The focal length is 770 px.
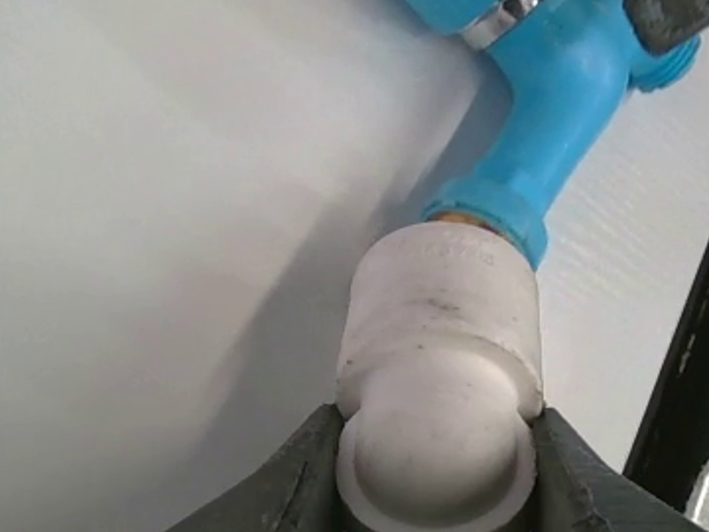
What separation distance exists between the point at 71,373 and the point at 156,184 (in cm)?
4.0

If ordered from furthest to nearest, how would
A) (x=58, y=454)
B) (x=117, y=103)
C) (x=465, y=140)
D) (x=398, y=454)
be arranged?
(x=465, y=140) → (x=117, y=103) → (x=58, y=454) → (x=398, y=454)

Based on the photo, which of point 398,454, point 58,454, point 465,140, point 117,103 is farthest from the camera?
point 465,140

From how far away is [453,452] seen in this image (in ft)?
0.36

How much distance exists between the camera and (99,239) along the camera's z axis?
151mm

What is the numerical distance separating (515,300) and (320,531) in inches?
2.05

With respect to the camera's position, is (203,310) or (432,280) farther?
(203,310)

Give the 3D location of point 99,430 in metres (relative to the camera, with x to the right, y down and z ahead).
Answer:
(-0.046, 0.030, 0.142)

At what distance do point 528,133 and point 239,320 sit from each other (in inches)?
2.92

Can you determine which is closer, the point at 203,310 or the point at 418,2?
the point at 203,310

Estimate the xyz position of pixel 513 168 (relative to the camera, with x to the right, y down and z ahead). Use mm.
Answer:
(34, -21, 163)

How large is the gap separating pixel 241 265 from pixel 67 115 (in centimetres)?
4.2

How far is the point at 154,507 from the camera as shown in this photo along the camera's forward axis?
0.464 feet

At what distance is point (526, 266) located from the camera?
0.467ft

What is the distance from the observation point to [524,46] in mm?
174

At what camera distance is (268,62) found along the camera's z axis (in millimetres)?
173

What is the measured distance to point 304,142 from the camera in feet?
0.56

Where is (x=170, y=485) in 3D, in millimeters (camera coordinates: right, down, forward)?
(-34, 41, 143)

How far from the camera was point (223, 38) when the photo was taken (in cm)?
17.0

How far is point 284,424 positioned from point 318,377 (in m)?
0.01

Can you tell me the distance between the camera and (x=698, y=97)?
8.54 inches

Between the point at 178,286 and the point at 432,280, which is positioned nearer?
the point at 432,280

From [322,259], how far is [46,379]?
5.7 cm
